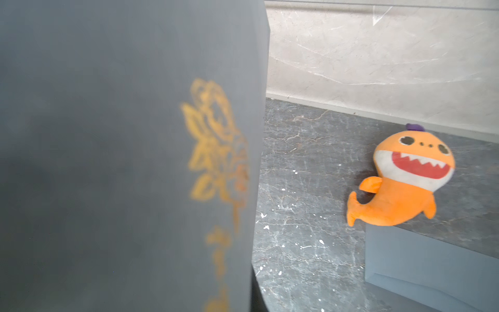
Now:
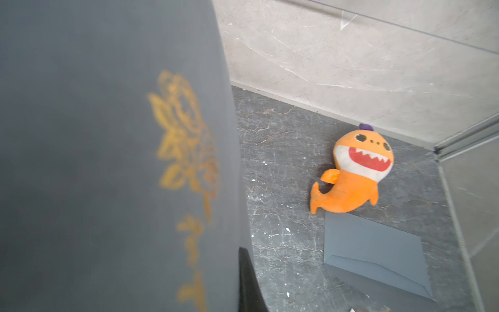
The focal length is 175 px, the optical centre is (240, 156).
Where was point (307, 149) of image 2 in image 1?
[343, 156]
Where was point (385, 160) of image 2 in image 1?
[441, 165]
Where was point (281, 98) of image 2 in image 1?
[311, 104]
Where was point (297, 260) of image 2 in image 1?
[332, 275]
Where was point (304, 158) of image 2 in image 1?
[339, 165]
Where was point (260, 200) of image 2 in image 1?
[291, 209]
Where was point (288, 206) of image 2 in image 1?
[321, 216]
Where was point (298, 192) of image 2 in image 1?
[333, 202]
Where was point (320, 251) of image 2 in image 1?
[360, 268]
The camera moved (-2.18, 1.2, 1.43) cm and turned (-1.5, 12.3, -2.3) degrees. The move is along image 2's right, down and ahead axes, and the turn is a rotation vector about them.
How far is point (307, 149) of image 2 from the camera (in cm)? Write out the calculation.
Match in image 1: (343, 156)
Lens distortion: small
Corrected for the turn = (343, 156) rotated by (1.5, -12.3, 2.3) degrees = (297, 155)
Parallax in x = 297 - 307 = -10 px
Pixels from centre = 297 - 240 = 57 px
Depth = (focal length × move right - pixels from centre × move ahead) / parallax = (175 × (-2.18) - 57 × 1.43) / (-10) = (-381.5 - 81.51) / (-10) = -463.01 / (-10) = 46.3 cm
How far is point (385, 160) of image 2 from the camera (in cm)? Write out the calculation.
Match in image 1: (441, 165)
Lens distortion: small
Corrected for the turn = (441, 165) rotated by (1.5, -12.3, 2.3) degrees = (370, 165)
Parallax in x = 370 - 385 = -15 px
Pixels from centre = 370 - 240 = 130 px
Depth = (focal length × move right - pixels from centre × move ahead) / parallax = (175 × (-2.18) - 130 × 1.43) / (-15) = (-381.5 - 185.9) / (-15) = -567.4 / (-15) = 37.8 cm
